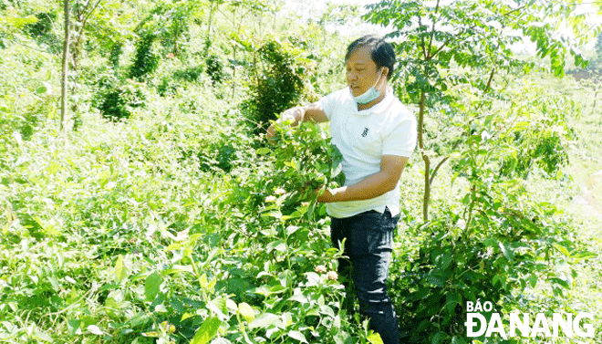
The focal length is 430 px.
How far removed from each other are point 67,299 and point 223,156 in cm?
345

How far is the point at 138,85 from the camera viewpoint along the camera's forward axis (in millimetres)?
7152

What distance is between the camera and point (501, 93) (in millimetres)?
3334

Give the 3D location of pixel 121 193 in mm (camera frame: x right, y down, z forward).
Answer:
(-1076, 131, 2557)

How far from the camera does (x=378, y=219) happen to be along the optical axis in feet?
6.84

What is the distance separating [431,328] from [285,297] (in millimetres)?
1047

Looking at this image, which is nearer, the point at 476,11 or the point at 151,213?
the point at 151,213

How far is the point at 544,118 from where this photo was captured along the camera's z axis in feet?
6.78

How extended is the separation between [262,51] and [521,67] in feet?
12.7

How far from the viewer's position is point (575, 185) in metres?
5.08

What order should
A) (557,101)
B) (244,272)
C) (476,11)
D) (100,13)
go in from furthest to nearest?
(100,13), (476,11), (557,101), (244,272)

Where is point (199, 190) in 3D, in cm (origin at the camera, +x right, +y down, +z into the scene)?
(-68, 12, 287)

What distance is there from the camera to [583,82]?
3836 mm

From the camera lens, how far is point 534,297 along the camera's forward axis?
7.57ft

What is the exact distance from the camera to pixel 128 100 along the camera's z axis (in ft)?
21.9

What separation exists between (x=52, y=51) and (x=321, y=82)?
5150 mm

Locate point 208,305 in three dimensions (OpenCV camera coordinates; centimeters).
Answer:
(-27, 38, 122)

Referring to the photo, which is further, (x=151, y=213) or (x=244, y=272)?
(x=151, y=213)

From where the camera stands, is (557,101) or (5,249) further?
(557,101)

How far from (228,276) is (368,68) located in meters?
1.15

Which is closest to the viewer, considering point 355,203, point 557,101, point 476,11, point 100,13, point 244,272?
point 244,272

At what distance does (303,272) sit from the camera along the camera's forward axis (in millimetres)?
1782

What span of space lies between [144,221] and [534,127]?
2.10 m
